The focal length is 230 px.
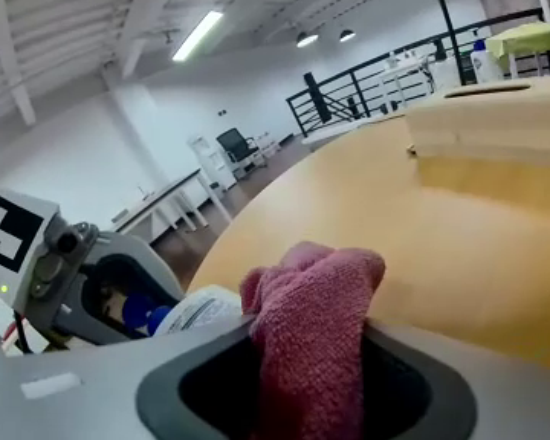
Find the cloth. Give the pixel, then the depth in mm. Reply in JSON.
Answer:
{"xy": [307, 355], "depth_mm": 75}

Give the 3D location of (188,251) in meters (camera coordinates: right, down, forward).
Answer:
(-1.008, 0.367, 2.668)

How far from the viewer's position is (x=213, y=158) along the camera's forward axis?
12.729ft

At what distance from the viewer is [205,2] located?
8.352ft

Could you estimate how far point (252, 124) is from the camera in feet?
14.64

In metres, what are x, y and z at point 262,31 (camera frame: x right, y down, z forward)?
(-0.423, -4.206, 4.295)

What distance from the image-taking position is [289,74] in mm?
4851

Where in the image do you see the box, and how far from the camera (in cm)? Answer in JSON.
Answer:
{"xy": [489, 133], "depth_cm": 20.0}

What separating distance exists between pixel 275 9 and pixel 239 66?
4.548 feet

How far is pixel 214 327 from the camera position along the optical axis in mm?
92

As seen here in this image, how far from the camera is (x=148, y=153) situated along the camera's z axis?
3334mm

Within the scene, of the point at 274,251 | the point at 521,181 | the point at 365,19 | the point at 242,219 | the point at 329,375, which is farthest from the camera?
the point at 365,19

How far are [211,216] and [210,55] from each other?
3.14 m

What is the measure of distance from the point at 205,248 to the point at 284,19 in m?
4.80

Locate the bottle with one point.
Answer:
(191,309)

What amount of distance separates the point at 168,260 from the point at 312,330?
120.38 inches

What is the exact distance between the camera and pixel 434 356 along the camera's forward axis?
0.190ft

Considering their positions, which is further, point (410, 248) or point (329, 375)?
point (410, 248)

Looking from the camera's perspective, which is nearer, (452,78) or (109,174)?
(452,78)

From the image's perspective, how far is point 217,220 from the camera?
3.02m
